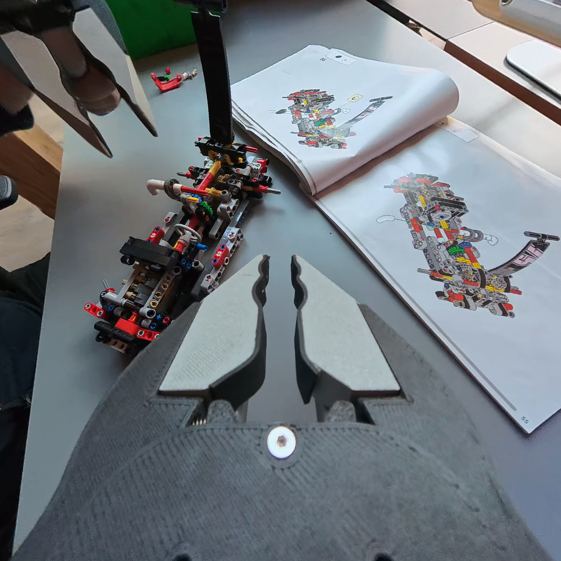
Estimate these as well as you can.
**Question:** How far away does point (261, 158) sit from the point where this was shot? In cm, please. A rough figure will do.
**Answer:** 29 centimeters

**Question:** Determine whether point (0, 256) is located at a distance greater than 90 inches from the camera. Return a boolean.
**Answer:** False

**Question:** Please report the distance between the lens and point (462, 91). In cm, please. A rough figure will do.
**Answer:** 29 centimeters

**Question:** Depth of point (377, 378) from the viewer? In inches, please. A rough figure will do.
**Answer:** 3 inches

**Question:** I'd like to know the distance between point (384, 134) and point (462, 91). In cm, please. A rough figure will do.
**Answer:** 15 centimeters

